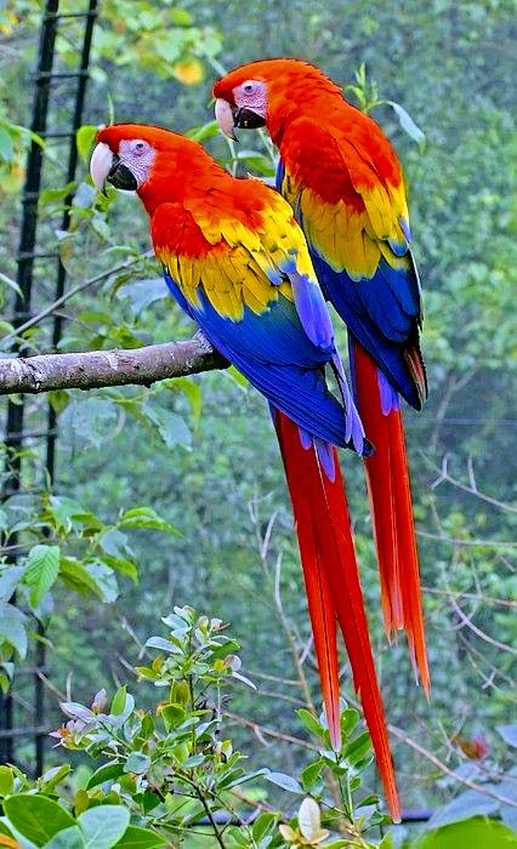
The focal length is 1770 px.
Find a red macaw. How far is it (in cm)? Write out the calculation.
Location: (276, 357)
Edges: (174, 134), (397, 818)
Size in the image = sqrt((397 - 174)^2 + (818 - 134)^2) = 719 px
Real size: about 80.0 cm
Distance from the camera = focal length * real size / size in the image = 1770 * 80.0 / 719 = 196.9 cm
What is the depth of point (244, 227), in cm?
198.5
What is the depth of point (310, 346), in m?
1.948
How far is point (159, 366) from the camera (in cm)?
191.0
